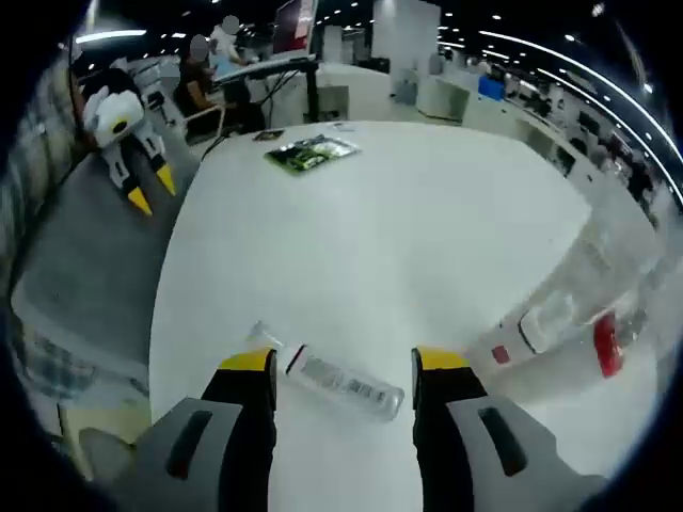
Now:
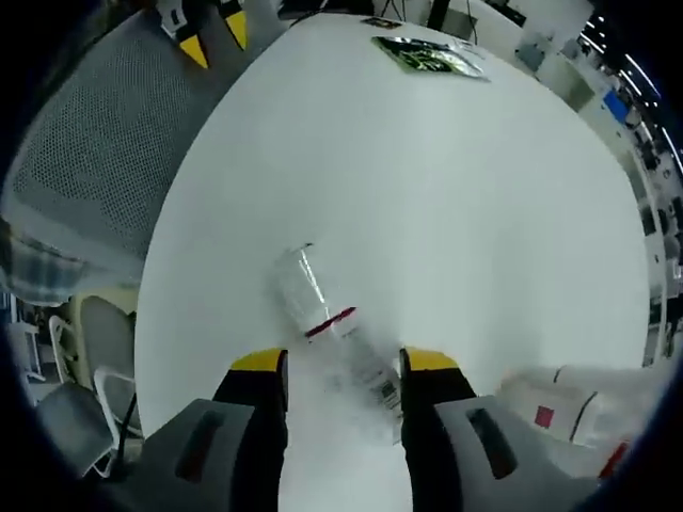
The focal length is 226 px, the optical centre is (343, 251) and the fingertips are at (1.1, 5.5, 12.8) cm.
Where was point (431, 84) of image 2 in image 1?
[318, 175]
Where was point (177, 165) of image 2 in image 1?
[154, 292]
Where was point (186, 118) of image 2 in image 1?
[149, 255]
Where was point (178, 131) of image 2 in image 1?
[146, 265]
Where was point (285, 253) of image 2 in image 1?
[251, 330]
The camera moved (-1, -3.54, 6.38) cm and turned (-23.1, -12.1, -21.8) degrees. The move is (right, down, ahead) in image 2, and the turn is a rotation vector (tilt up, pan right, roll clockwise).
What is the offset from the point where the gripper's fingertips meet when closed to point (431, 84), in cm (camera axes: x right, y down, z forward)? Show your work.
Match in image 1: (318, 175)
Lens distortion: too large to triangulate
Depth by eye ≈ 18.7 cm
Right of the camera ≈ 9.9 cm
Down from the camera ≈ -18.7 cm
Offset = (right, down, depth) - fingertips = (9.9, -18.7, 18.7) - (1.1, 5.5, 12.8) = (8.8, -24.2, 5.9) cm
Is that point where the fingertips would close? no
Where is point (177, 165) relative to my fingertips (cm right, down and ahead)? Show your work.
Match in image 1: (154, 292)
Lens distortion: too large to triangulate
Depth by eye ≈ 15.5 cm
Right of the camera ≈ -15.2 cm
Down from the camera ≈ -7.9 cm
Offset = (right, down, depth) - fingertips = (-15.2, -7.9, 15.5) - (1.1, 5.5, 12.8) = (-16.3, -13.4, 2.7) cm
Is that point where the fingertips would close? no
